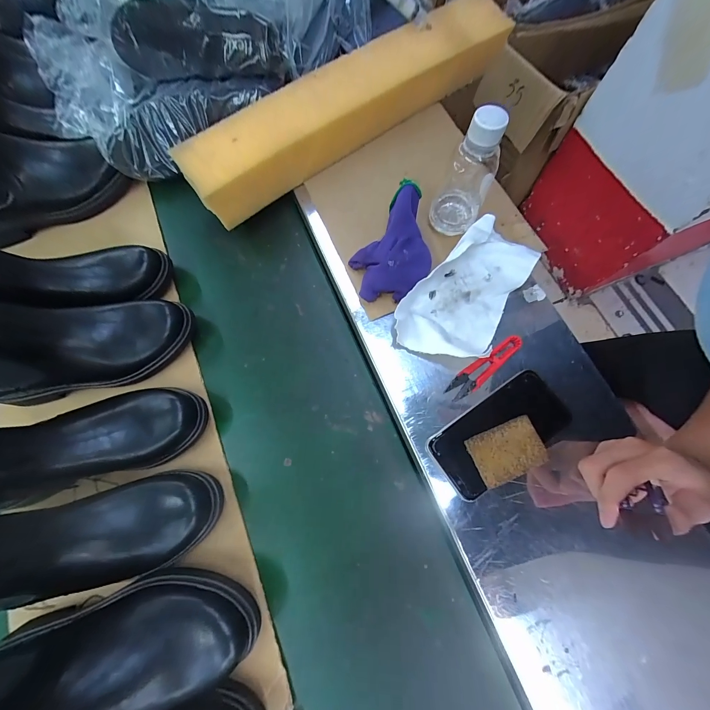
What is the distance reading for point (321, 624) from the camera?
0.31 m

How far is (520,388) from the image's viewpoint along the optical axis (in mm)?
333

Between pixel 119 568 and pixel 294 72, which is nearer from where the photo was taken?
pixel 119 568

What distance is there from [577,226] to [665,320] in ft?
1.69

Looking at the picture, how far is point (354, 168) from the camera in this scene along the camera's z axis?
1.513 ft

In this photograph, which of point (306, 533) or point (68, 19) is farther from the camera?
point (68, 19)

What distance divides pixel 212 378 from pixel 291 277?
169mm

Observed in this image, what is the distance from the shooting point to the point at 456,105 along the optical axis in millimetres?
531

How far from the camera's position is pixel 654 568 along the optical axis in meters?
0.28

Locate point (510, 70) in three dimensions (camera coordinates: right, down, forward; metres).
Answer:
(0.449, -0.823, 0.886)

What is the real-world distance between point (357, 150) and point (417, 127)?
0.13 meters

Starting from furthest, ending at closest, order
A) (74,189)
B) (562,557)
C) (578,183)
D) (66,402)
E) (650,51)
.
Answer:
(578,183), (650,51), (74,189), (66,402), (562,557)

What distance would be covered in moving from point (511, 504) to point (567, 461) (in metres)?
0.09

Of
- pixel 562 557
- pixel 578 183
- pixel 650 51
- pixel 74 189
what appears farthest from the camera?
pixel 578 183

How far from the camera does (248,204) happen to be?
393 millimetres

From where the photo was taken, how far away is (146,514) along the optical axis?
303 mm

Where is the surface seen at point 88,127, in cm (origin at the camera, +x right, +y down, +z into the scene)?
(-35.9, -30.6, 41.3)

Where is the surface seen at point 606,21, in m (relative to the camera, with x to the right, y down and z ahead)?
(0.816, -1.080, 0.994)

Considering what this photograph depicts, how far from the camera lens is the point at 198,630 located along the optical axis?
0.27 meters

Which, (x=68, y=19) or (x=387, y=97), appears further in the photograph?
(x=68, y=19)

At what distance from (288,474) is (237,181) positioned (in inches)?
13.55

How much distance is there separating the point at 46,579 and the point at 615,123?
137.9cm

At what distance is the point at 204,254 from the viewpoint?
0.44 m
